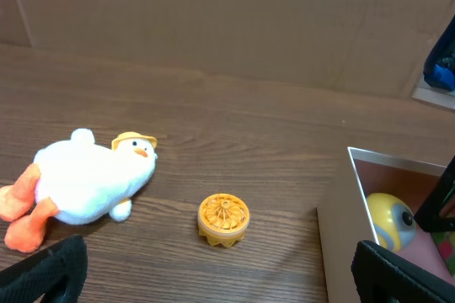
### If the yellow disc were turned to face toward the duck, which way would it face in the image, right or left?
Left.

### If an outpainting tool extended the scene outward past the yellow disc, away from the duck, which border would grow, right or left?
Right.

